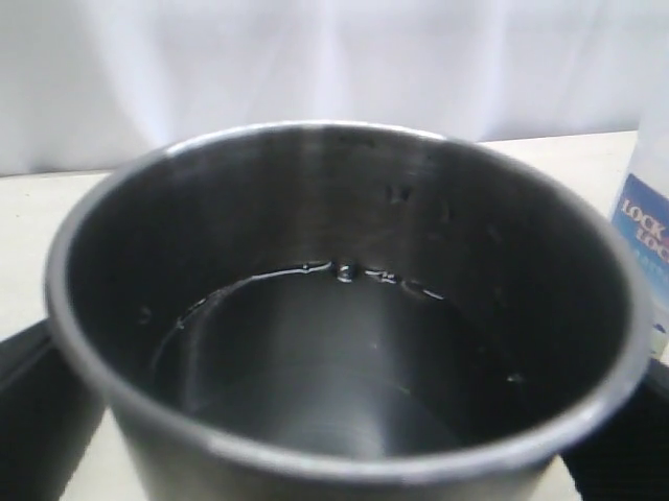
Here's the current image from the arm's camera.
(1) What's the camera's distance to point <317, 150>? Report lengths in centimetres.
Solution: I'd estimate 12.1 cm.
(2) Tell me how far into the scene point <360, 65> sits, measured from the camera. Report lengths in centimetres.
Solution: It's about 42.5 cm away.
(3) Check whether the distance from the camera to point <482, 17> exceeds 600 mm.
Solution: no
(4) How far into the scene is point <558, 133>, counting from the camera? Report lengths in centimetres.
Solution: 53.0 cm.
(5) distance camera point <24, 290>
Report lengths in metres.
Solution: Looks like 0.282 m.
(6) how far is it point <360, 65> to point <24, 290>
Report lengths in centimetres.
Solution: 29.1 cm or so.
